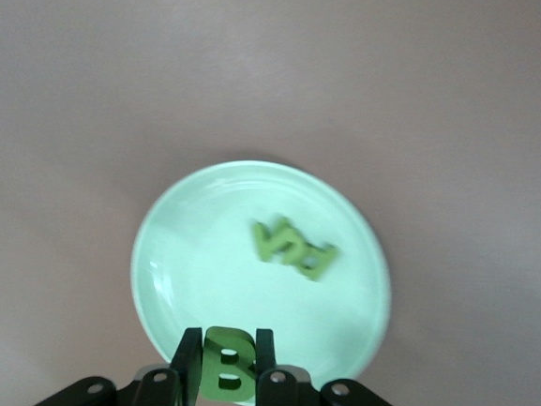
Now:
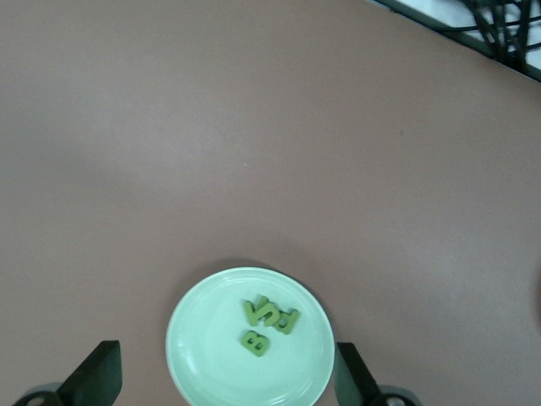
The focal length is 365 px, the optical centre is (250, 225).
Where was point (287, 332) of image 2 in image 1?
[314, 277]
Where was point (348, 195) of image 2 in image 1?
[467, 61]
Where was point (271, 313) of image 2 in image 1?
[293, 245]
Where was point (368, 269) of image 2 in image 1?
[473, 200]
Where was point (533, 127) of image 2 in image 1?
out of view
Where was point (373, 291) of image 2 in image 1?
[472, 237]
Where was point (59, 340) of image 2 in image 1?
[5, 233]
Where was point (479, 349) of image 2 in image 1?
out of view
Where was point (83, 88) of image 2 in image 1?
out of view
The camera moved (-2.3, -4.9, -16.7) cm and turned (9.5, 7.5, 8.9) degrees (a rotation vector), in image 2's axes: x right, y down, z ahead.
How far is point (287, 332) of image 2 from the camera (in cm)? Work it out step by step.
Match in image 1: (314, 277)
Lens distortion: small
Corrected for the turn = (314, 277) rotated by (-9.5, -7.5, -8.9) degrees = (279, 332)
Disparity in x = 279 - 287 = -8 px, too small to triangulate
Depth by eye ≈ 44.1 cm
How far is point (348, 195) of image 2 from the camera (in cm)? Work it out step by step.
Match in image 1: (467, 61)
Lens distortion: small
Corrected for the turn = (467, 61) rotated by (-9.5, -7.5, -8.9) degrees = (376, 113)
Disparity in y = 113 - 195 = -82 px
Pixels from centre = 113 - 225 = -112 px
Depth = (focal length * move down - pixels from centre * move ahead) / disparity = (365 * (-4.9) - (-112) * (-16.7)) / (-82) = (-1788.5 - 1870.4) / (-82) = -3658.9 / (-82) = 44.6 cm
